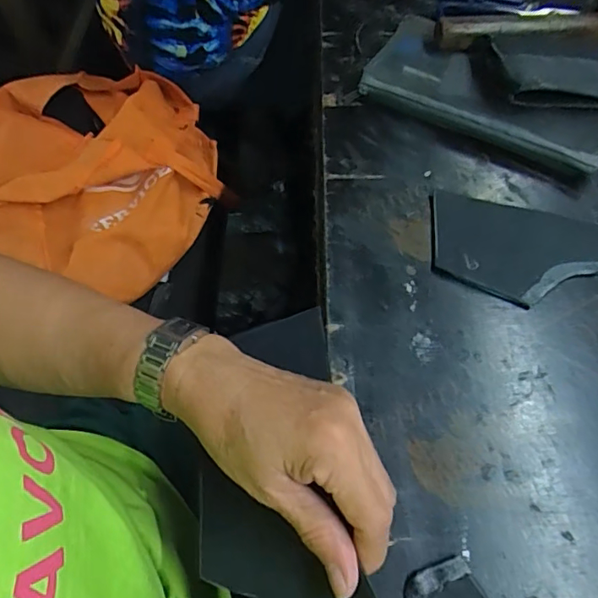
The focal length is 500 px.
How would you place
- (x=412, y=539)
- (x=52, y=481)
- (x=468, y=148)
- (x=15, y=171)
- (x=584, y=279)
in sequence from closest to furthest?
(x=52, y=481)
(x=412, y=539)
(x=584, y=279)
(x=468, y=148)
(x=15, y=171)

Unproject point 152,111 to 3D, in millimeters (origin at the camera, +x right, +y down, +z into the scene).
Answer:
(-188, -240, 628)

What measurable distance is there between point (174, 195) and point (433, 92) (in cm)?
32.8

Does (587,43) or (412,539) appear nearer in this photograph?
(412,539)

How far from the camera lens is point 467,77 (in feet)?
1.421

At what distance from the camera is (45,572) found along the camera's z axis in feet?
0.632

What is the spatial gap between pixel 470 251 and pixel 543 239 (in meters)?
0.057

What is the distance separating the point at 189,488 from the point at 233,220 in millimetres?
925

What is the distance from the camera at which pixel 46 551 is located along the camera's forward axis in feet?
0.647

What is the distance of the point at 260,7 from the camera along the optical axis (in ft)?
1.969

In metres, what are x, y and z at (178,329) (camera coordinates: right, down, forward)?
(-0.070, 0.018, 0.291)

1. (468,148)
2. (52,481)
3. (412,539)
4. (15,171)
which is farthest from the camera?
(15,171)

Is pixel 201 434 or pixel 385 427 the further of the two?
pixel 385 427

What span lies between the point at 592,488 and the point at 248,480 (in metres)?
0.206

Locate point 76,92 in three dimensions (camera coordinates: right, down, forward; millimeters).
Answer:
(-300, -278, 656)

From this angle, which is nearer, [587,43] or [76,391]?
[76,391]

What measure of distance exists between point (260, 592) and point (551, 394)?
213 millimetres

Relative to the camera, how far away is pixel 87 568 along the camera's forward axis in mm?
220

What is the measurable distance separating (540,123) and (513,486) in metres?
0.274

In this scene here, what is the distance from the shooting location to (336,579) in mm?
240

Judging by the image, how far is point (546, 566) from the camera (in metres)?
0.290

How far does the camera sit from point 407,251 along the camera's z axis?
38.0 centimetres

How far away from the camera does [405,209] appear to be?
1.299ft
